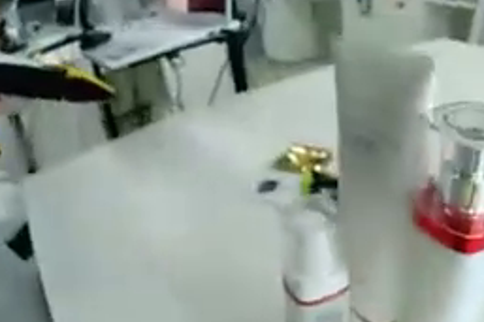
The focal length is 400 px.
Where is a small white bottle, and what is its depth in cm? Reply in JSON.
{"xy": [313, 266], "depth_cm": 17.3}
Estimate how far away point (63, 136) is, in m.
1.776
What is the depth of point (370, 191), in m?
0.184
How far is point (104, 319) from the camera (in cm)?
29.3
